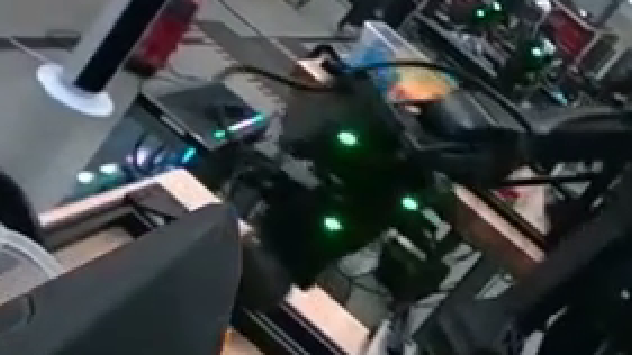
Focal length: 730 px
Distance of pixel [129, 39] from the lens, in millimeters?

About 2903 mm.

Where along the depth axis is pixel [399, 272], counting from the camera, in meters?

The depth is 2.904 m.

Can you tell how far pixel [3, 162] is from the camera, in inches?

Close to 94.4 in.

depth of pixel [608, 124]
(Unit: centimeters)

I'd estimate 59.2 cm.

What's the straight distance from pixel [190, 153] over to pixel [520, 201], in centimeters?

They're about 87.7 cm apart.

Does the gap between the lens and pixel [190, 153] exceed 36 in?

yes

